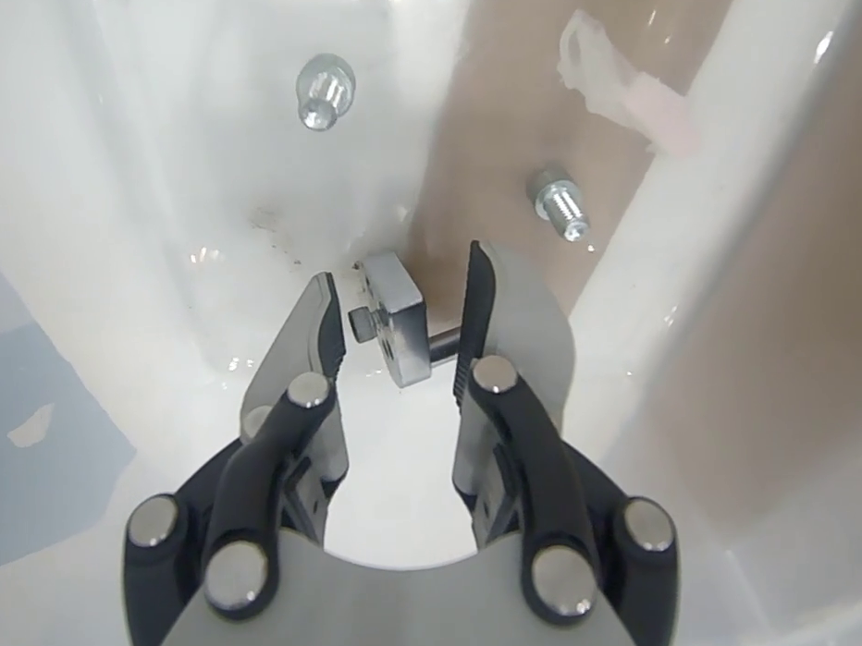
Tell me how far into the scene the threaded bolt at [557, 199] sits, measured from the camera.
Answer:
around 12.0 cm
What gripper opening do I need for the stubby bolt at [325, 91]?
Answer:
around 1.3 cm
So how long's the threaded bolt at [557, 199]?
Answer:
around 2.3 cm
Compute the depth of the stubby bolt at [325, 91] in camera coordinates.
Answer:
around 9.9 cm
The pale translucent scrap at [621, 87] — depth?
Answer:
around 10.5 cm
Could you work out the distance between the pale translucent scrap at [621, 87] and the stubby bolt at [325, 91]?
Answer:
around 7.0 cm
